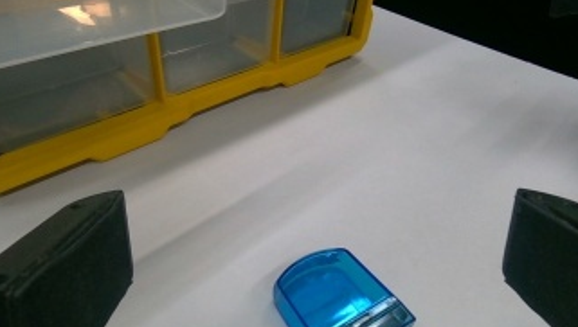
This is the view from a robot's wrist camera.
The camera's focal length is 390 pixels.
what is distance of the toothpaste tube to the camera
can't see any toothpaste tube

Guess how far the spot at pixel 96,90 is from the lens.
265 mm

For this image, determine the depth of the blue box.
185 mm

